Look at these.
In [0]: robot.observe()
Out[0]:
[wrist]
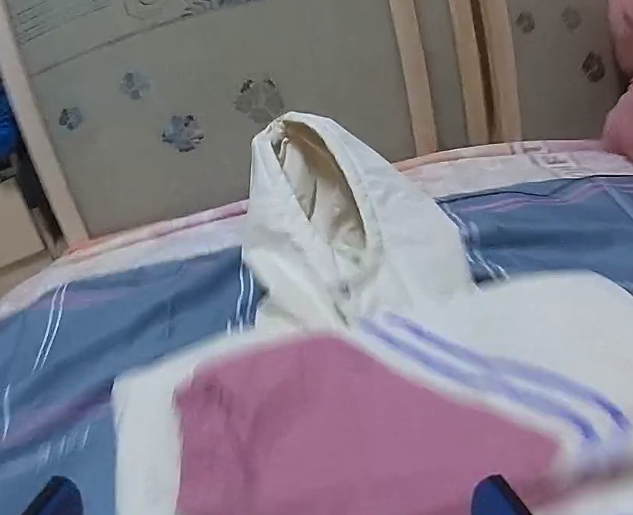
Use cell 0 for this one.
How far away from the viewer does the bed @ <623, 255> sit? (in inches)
20.5
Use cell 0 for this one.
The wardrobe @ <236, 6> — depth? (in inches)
32.5
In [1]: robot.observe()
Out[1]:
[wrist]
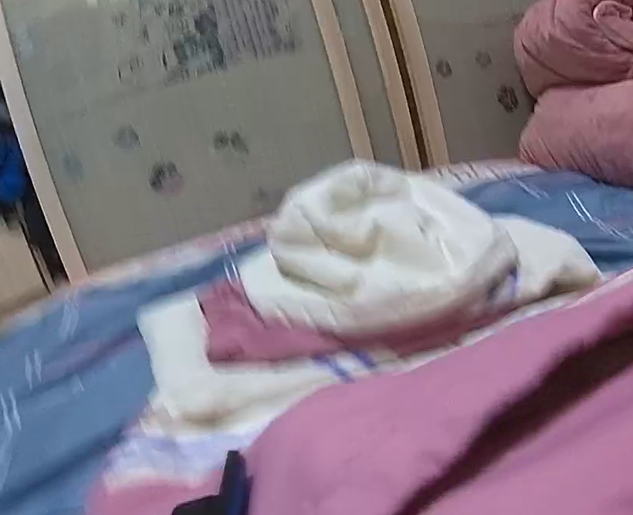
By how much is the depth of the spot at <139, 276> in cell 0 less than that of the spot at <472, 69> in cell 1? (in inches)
22.6
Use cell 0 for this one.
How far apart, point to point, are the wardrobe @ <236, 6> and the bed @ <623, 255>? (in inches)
30.7
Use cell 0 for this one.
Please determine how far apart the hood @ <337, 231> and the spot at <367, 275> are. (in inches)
3.0
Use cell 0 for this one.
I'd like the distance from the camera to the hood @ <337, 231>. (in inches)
20.0
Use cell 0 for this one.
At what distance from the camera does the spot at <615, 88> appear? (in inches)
40.1
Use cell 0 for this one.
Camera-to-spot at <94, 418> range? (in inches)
15.9
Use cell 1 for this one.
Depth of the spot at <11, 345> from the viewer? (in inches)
25.7
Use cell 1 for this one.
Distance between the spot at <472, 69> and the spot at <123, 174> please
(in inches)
38.9
